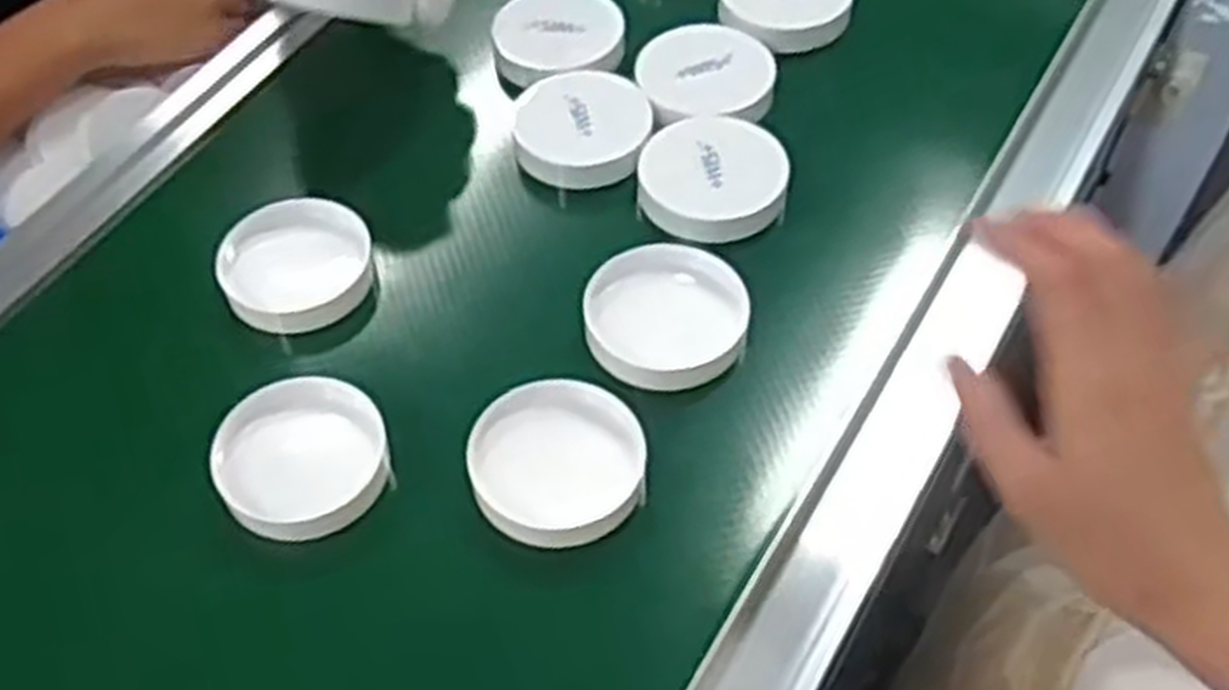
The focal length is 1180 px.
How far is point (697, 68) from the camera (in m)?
0.667
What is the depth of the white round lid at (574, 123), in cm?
65.1
